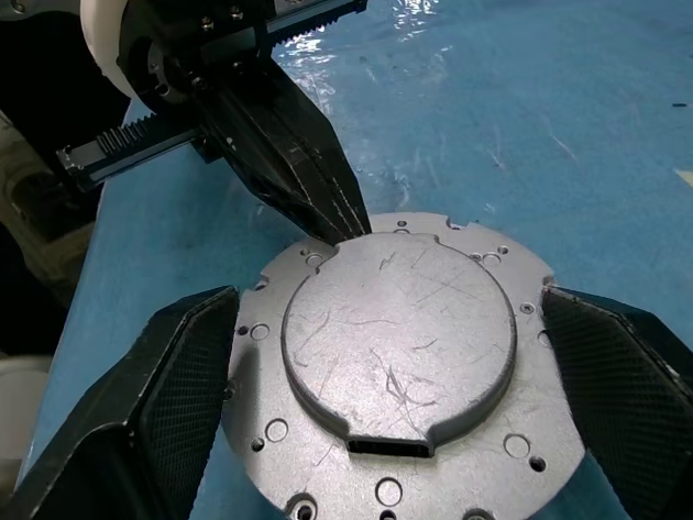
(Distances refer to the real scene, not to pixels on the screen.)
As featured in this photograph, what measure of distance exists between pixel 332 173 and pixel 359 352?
0.187 feet

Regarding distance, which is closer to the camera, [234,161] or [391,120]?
[234,161]

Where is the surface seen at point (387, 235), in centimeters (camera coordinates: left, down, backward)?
(-1.1, -0.6, -11.6)

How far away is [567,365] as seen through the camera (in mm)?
89

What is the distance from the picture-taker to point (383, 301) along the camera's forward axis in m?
0.10

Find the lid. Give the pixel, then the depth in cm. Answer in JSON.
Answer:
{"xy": [398, 325], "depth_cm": 9.4}

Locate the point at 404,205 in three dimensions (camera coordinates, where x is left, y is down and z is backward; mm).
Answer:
(-26, -24, -195)

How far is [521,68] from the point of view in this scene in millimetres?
263

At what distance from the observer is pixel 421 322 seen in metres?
0.09

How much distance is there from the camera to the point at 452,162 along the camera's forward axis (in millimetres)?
211

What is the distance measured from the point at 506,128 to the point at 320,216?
14.8 cm

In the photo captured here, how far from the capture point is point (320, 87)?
0.905 ft

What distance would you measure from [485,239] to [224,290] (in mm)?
68

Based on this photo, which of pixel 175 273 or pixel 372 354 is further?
pixel 175 273

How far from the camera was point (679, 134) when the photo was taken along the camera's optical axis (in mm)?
206

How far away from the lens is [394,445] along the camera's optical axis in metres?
0.08

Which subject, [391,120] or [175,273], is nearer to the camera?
[175,273]

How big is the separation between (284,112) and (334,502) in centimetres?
10.3
